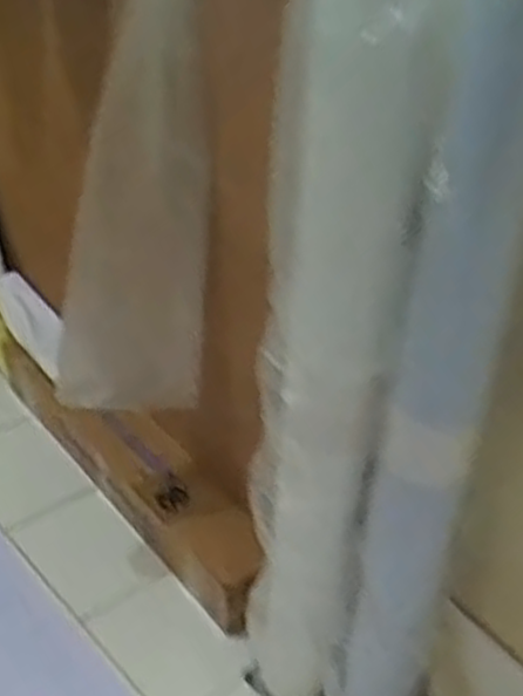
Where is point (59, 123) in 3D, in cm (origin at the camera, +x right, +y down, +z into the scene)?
(-40.4, -44.6, 191.9)

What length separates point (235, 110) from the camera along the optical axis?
1.346 m

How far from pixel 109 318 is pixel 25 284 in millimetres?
776

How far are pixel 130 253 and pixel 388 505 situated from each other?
0.630m

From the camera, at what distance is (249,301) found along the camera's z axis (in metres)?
1.574

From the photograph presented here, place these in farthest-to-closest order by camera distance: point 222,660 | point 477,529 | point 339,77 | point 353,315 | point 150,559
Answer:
point 150,559 > point 222,660 > point 477,529 > point 353,315 > point 339,77

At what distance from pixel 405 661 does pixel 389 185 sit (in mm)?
811

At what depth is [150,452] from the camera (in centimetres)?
194.8

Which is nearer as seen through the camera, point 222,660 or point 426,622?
point 426,622

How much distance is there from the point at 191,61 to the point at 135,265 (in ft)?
1.313

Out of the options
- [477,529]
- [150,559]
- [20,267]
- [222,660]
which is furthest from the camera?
[20,267]

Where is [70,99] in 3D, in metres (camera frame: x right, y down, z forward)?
(-0.358, -0.466, 1.808)

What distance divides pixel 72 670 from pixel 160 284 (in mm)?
755

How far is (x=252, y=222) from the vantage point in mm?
1456

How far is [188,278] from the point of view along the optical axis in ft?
5.208

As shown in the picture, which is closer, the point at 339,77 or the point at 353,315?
the point at 339,77

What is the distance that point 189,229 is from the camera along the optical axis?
60.13 inches

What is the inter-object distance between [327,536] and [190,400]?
49.7 cm

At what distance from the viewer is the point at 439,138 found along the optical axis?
94.0 centimetres

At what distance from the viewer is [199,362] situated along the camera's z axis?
170.3cm

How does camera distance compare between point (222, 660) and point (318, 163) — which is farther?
point (222, 660)

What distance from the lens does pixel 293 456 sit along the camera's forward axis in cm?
132.8

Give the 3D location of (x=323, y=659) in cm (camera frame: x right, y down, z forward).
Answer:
(10.2, 51.8, 150.7)
